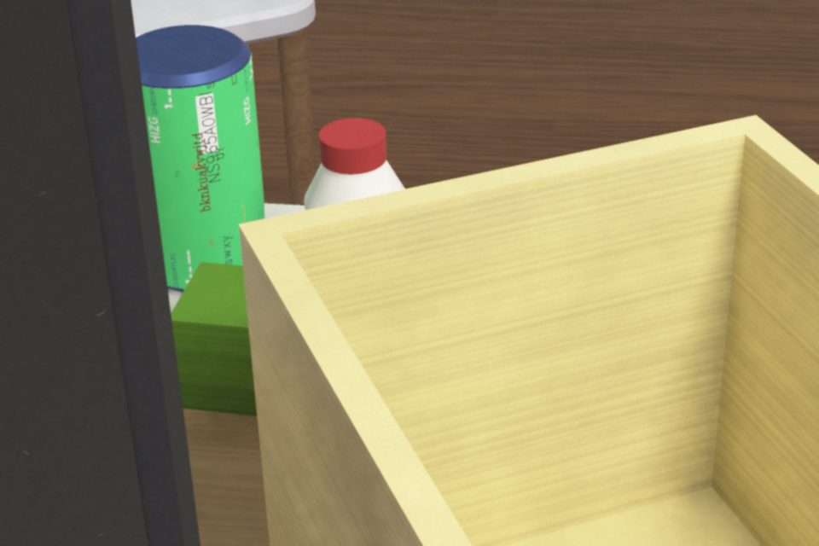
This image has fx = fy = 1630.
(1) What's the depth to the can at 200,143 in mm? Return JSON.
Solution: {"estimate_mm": 781}
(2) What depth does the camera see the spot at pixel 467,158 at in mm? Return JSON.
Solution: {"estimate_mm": 2227}
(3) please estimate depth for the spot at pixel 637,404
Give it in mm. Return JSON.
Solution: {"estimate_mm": 646}
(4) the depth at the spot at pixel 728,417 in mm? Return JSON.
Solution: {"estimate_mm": 657}
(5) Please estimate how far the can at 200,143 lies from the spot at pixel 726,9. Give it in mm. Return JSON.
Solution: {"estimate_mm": 1973}
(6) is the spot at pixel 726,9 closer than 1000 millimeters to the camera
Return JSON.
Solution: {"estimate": false}
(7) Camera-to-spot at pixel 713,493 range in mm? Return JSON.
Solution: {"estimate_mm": 682}
